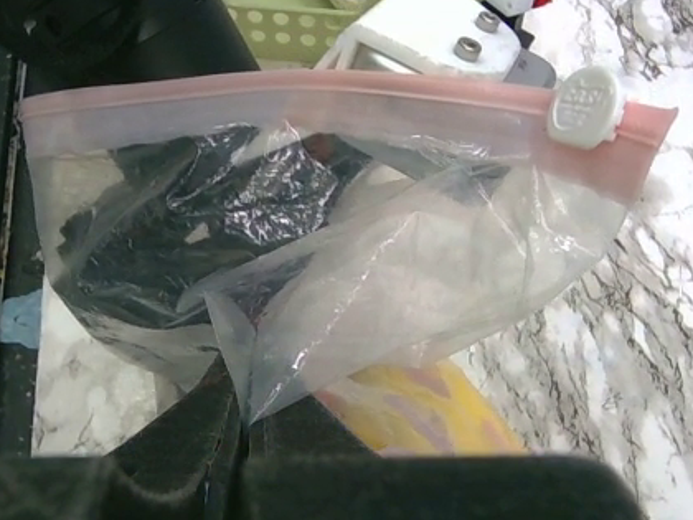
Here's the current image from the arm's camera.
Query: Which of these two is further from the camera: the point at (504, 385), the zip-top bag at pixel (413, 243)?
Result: The point at (504, 385) is further away.
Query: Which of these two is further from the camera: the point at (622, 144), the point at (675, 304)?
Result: The point at (675, 304) is further away.
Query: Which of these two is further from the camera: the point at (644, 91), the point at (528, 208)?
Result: The point at (644, 91) is further away.
